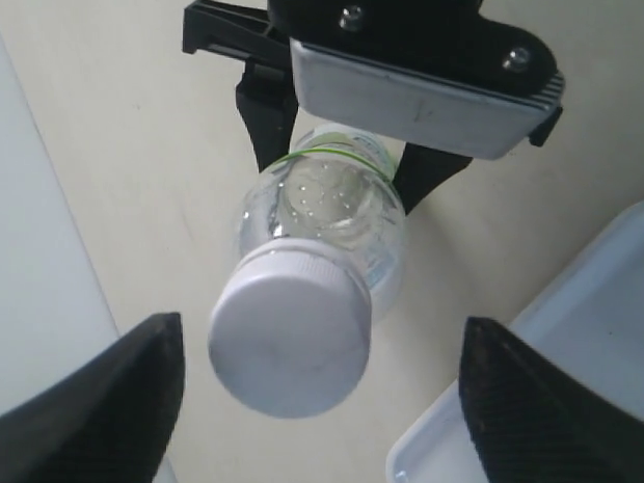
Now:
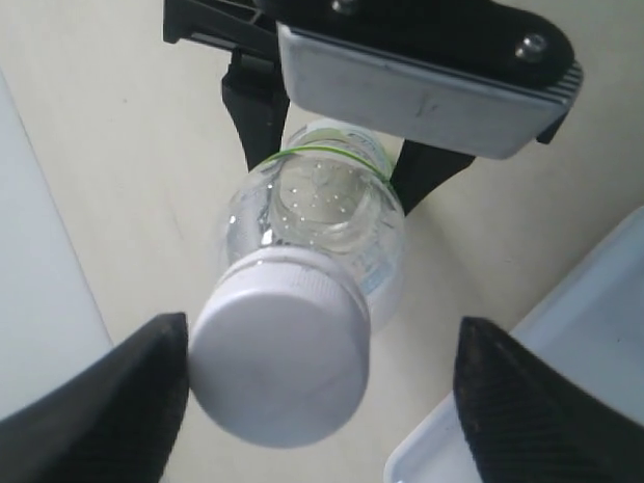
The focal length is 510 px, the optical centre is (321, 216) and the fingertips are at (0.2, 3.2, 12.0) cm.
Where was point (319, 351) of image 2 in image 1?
[325, 327]
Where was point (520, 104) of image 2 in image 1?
[507, 110]
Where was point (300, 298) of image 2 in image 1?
[309, 281]
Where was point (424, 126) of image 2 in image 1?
[421, 129]
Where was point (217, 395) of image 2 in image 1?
[230, 368]
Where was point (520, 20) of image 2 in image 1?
[508, 35]
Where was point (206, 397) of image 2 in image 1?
[220, 369]
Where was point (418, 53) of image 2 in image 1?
[416, 63]
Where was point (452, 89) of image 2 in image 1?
[446, 97]
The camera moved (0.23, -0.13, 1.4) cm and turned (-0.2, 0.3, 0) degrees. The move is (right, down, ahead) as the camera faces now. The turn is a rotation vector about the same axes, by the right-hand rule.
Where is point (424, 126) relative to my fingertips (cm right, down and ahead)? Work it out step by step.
In image 1: (421, 129)
Lens distortion: small
With the camera's turn undone = (421, 129) rotated by (0.2, -0.3, 0) degrees = (418, 127)
Parallax in x = 418 - 424 = -6 px, too small to triangulate
Depth ≈ 12.4 cm
Right of the camera = (x - centre x) × depth / focal length = (424 - 321) × 12.4 / 510 = 2.5 cm
Down from the camera = (y - centre y) × depth / focal length = (126 - 216) × 12.4 / 510 = -2.2 cm
Offset = (right, down, depth) - fingertips = (2.5, -2.2, 12.4) - (0.2, 3.2, 12.0) = (2.3, -5.4, 0.4) cm
If I closed now, would that point be between the fingertips? no
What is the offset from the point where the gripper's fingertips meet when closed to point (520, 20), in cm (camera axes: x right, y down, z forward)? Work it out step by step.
In image 1: (508, 35)
Lens distortion: small, but the point shifts too little to triangulate reliably
Depth ≈ 11.3 cm
Right of the camera = (x - centre x) × depth / focal length = (520 - 321) × 11.3 / 510 = 4.4 cm
Down from the camera = (y - centre y) × depth / focal length = (20 - 216) × 11.3 / 510 = -4.3 cm
Offset = (right, down, depth) - fingertips = (4.4, -4.3, 11.3) - (0.2, 3.2, 12.0) = (4.2, -7.5, -0.7) cm
If I closed now, would that point be between the fingertips? no
